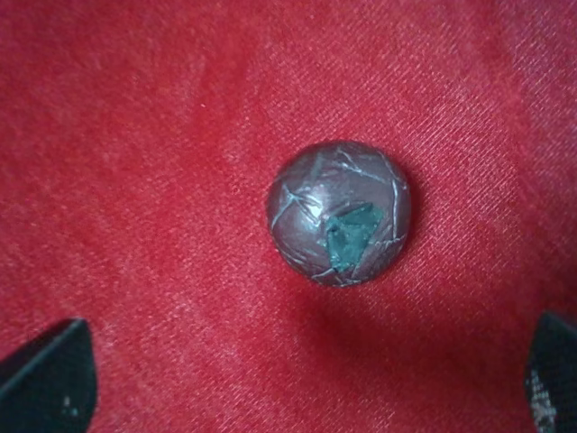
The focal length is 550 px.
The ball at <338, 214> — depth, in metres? 0.187 metres.
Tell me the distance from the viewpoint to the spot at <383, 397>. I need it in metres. 0.212 metres.
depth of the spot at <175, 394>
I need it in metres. 0.212 metres.
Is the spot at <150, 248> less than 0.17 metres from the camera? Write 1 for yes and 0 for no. 0
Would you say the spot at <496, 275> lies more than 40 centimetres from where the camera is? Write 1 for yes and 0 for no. 0
